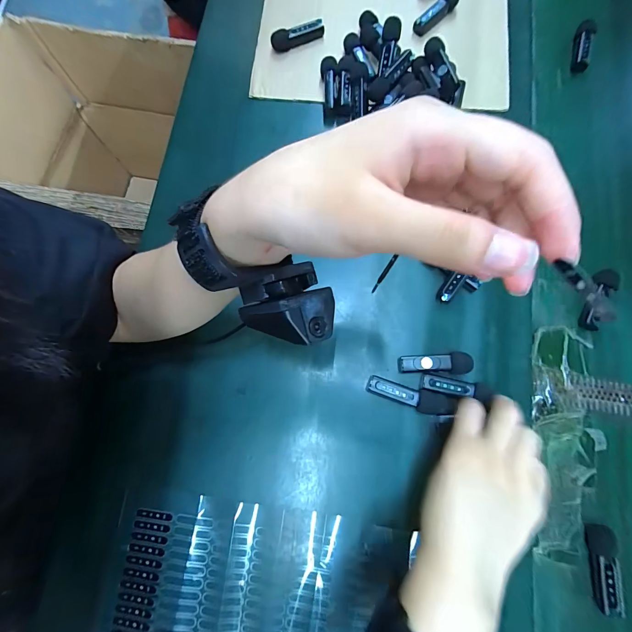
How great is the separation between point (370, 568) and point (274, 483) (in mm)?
102

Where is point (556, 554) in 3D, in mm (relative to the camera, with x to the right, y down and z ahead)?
(208, 206, 281)

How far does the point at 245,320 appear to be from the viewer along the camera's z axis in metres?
0.212

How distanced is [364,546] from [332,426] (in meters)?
0.097

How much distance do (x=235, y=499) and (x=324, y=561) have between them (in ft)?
0.300

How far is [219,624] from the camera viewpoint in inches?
10.46

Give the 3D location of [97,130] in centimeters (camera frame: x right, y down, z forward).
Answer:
(-50.3, -42.7, 74.8)

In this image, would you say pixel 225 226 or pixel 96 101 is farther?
pixel 96 101

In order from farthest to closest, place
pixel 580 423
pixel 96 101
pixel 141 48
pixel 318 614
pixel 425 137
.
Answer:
pixel 96 101 → pixel 141 48 → pixel 580 423 → pixel 318 614 → pixel 425 137

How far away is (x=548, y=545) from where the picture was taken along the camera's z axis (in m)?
0.282

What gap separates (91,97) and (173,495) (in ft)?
2.525

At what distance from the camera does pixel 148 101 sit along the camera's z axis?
0.644 meters

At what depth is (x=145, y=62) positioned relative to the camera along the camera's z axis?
1.845ft

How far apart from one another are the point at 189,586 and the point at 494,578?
23.7 cm

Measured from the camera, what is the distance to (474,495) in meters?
0.208

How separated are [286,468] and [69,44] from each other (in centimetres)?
75.8

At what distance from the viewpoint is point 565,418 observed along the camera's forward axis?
0.999ft

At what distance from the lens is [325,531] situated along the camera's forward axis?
281 mm

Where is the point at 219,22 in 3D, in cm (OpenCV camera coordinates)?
(-13.2, -40.2, 44.5)

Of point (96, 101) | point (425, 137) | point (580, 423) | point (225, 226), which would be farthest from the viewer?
point (96, 101)

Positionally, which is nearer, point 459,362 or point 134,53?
point 459,362

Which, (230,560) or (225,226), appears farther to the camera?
(230,560)

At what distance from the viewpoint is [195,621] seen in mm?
265
